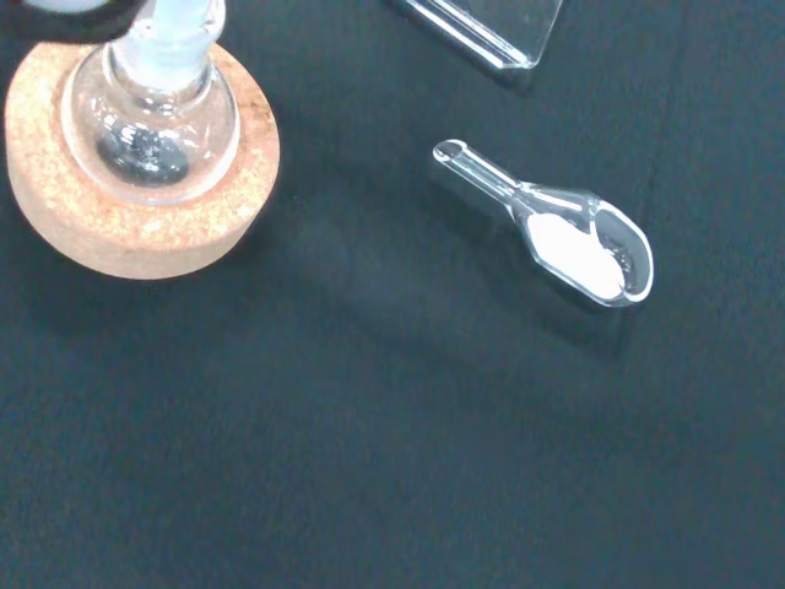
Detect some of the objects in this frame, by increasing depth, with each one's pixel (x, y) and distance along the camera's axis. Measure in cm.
1. white powder: [559, 244]; 30.8 cm
2. glass weighing funnel: [580, 238]; 30.9 cm

